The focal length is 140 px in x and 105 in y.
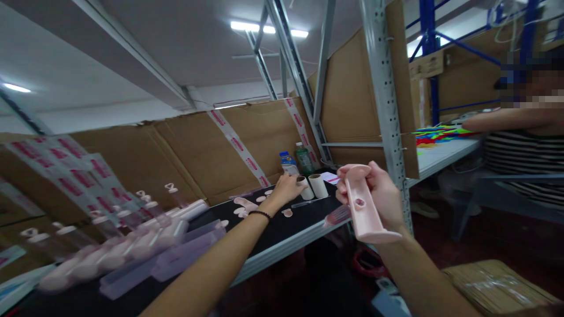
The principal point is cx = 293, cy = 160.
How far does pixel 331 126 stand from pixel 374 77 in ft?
1.083

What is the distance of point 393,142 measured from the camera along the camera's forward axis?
0.426 metres

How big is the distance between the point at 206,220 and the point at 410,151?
0.818 m

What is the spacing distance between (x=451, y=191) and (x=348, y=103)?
1.029m

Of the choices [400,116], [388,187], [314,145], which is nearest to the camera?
[388,187]

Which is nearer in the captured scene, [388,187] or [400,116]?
[388,187]

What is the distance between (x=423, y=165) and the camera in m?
0.550

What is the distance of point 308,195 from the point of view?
47.7 centimetres

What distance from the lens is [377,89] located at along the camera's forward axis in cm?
38.0

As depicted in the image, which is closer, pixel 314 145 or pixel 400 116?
pixel 400 116

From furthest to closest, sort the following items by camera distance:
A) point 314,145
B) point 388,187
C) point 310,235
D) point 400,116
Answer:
point 314,145
point 400,116
point 310,235
point 388,187

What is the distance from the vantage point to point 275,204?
0.332 meters

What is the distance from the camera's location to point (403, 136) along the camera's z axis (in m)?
0.434

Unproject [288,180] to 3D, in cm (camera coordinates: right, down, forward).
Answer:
(-1.5, 7.4, 39.9)

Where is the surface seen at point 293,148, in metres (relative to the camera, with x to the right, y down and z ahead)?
(-0.004, -0.083, 0.743)

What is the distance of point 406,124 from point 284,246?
530 mm

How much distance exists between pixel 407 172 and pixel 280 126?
22.32 inches

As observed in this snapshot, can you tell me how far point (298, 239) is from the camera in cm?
33.7

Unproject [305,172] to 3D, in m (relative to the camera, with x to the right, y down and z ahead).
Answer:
(0.057, 0.078, 0.723)

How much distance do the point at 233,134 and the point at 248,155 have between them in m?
0.142

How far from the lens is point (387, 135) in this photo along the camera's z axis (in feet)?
1.367

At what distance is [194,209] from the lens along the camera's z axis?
0.552 metres
